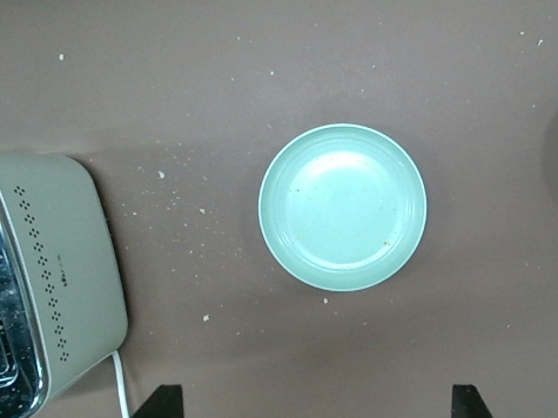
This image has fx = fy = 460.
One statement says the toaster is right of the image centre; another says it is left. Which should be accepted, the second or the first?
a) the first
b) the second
b
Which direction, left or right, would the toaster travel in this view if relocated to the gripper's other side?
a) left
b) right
b
